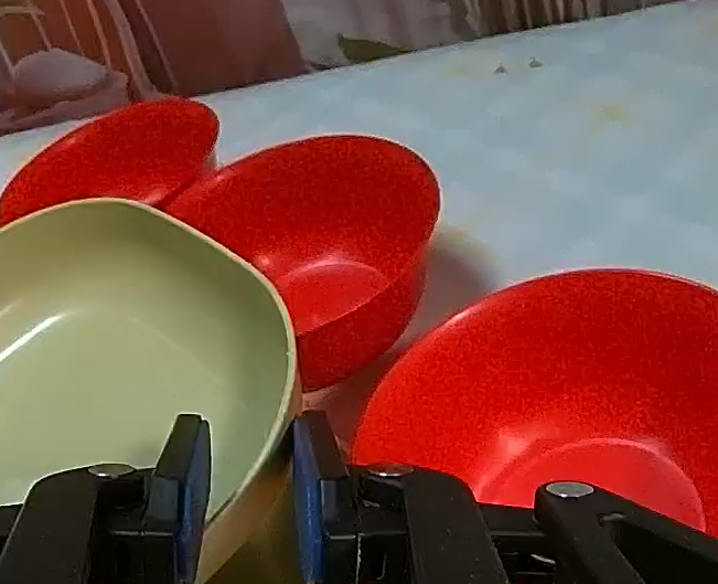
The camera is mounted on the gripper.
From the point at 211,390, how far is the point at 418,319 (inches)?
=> approx. 5.6 in
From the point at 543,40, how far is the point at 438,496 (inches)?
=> approx. 16.5 in
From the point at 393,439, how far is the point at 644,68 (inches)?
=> approx. 11.0 in
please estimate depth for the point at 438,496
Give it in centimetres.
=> approx. 9.5 cm
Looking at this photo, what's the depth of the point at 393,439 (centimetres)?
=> approx. 22.1 cm
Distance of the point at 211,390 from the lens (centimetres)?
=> approx. 18.6 cm
